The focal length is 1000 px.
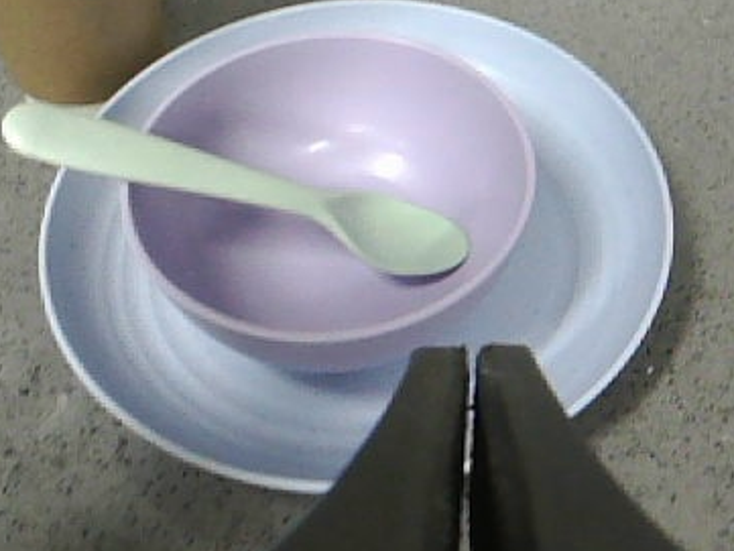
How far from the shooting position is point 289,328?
0.36 m

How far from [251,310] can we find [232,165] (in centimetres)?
5.2

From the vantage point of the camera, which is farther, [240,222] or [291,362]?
[240,222]

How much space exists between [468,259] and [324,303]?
0.177 ft

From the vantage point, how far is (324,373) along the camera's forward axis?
0.35 meters

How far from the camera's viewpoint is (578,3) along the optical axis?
1.583ft

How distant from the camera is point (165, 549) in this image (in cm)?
33.2

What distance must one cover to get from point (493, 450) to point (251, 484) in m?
0.26

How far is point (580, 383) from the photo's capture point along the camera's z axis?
328mm

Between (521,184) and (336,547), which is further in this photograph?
(521,184)

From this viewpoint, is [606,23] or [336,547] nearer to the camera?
[336,547]

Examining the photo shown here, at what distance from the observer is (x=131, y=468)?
34.8 cm

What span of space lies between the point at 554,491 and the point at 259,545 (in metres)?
0.26

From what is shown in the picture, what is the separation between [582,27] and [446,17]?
3.15 inches

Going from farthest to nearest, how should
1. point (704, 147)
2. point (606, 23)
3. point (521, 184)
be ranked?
point (606, 23), point (704, 147), point (521, 184)

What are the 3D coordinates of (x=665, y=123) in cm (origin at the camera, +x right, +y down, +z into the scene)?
(13.1, -6.6, 42.9)

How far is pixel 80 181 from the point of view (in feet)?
1.26

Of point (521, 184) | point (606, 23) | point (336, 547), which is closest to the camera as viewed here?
point (336, 547)

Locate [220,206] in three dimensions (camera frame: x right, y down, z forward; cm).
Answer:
(-5.4, -2.6, 37.8)

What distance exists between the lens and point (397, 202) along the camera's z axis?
372 mm

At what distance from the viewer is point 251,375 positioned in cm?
35.4

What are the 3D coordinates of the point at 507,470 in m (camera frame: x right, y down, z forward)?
(0.012, 0.017, 0.090)

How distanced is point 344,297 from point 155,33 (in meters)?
0.15
